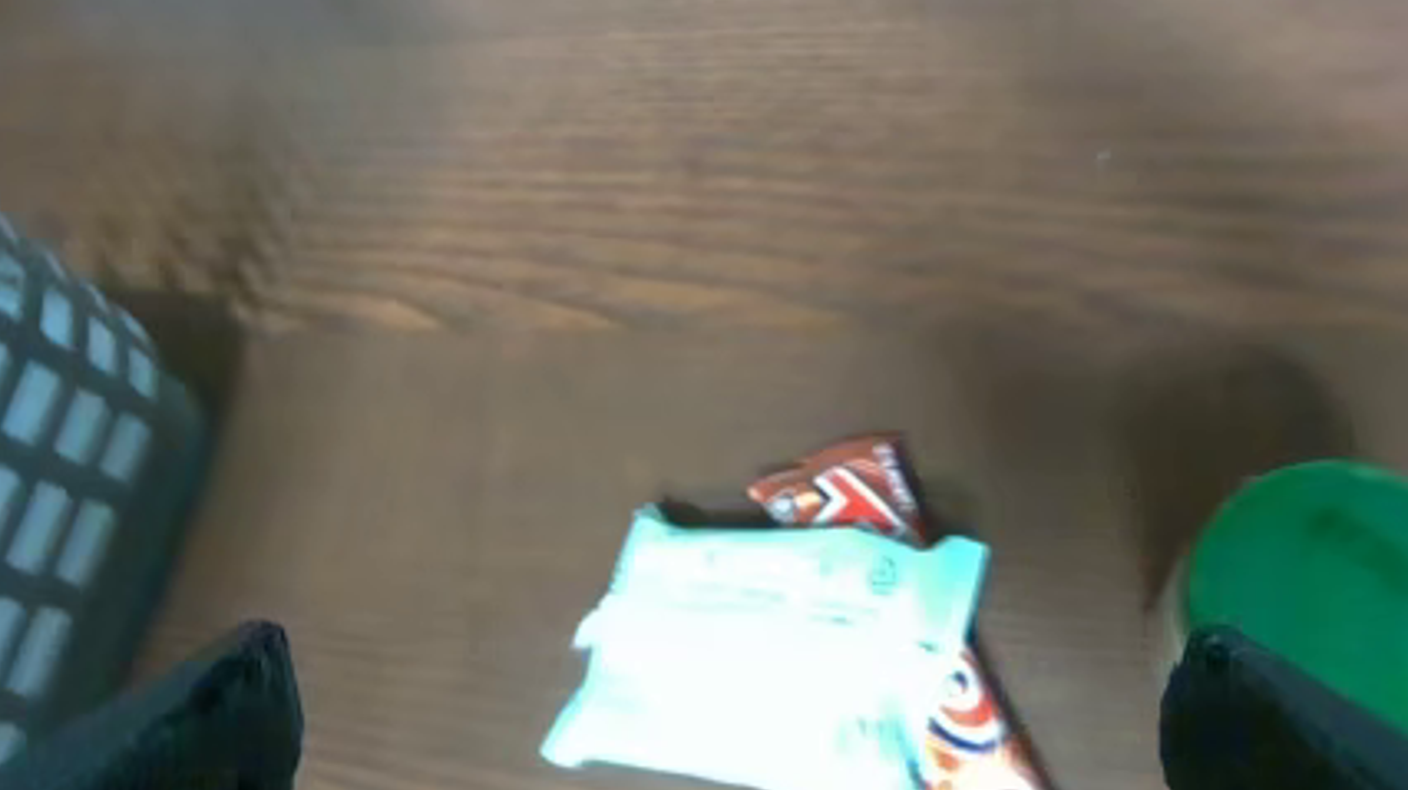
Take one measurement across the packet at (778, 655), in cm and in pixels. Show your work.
Physical size ~ 10.7 cm
Endpoints: (586, 621), (934, 683)
Size in the image = sqrt((934 - 586)**2 + (683 - 621)**2) = 353 px
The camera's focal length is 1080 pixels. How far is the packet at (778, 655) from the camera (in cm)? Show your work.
Depth = focal length * physical size / size in the image = 1080 * 10.7 / 353 = 32.7 cm
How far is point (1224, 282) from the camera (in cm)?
35.4
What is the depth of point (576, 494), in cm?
38.0
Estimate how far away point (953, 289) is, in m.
0.38
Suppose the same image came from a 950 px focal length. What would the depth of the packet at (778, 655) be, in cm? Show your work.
Depth = focal length * physical size / size in the image = 950 * 10.7 / 353 = 28.8 cm
